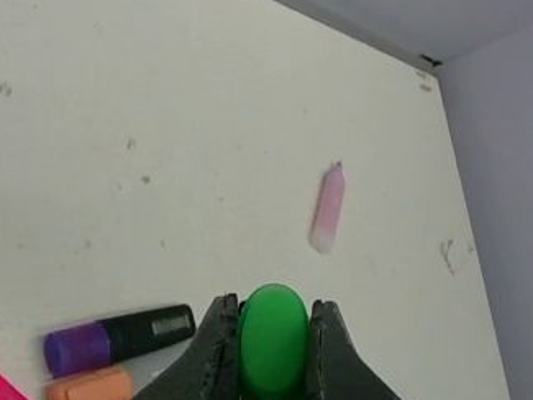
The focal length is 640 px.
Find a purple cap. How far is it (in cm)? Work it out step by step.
Location: (79, 348)
Endpoints: (72, 329), (82, 370)
Size in pixels = √((82 − 72)² + (370 − 329)²) = 42 px
Actual size ≈ 2.4 cm
Distance from the camera = focal length × actual size / size in pixels = 640 × 2.4 / 42 = 36.6 cm
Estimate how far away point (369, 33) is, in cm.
78.9
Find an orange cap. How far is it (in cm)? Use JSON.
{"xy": [89, 392], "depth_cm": 35.4}
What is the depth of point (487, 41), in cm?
91.1
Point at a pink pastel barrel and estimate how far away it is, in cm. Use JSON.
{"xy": [328, 210], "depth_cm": 60.3}
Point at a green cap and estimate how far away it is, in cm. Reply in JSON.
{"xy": [271, 364], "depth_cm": 12.4}
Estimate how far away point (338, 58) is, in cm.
71.1
